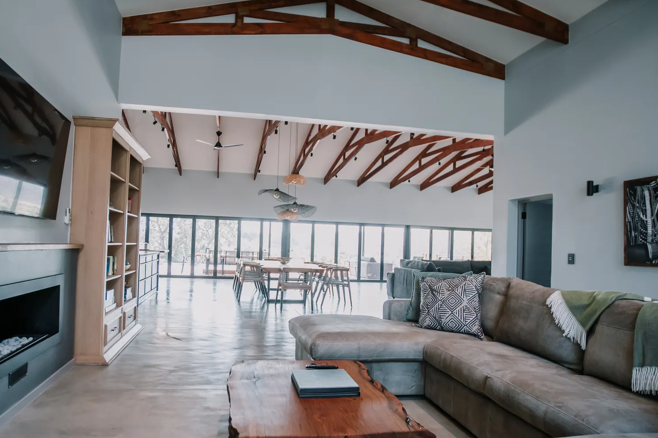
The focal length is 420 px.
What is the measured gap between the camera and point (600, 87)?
471cm

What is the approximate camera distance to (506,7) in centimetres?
489

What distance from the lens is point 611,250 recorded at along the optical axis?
14.5 ft

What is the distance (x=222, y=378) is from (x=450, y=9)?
467cm

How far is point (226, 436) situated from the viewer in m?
2.22

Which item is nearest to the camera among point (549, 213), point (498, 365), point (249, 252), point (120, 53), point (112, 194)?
point (498, 365)

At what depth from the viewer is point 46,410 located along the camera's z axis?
2.34m

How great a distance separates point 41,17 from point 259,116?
273cm

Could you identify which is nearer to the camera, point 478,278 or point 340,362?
point 340,362

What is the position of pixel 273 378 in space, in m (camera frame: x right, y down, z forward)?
(-0.28, 0.81, 2.07)

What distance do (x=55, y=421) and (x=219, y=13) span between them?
179 inches

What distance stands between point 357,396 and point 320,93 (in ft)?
13.8

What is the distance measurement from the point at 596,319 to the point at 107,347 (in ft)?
11.8

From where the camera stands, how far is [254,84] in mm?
5144

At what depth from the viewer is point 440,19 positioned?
551cm

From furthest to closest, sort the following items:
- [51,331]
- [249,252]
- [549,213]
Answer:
[249,252]
[549,213]
[51,331]

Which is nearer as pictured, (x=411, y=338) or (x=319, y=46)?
(x=411, y=338)

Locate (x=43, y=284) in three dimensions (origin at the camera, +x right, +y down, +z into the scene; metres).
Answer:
(-1.93, 0.44, 2.64)

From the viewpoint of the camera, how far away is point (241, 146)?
1032cm

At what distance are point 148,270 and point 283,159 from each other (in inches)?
213

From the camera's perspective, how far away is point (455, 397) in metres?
2.55

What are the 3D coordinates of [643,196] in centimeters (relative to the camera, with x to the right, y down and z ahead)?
(279, -19, 414)

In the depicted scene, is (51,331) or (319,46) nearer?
(51,331)
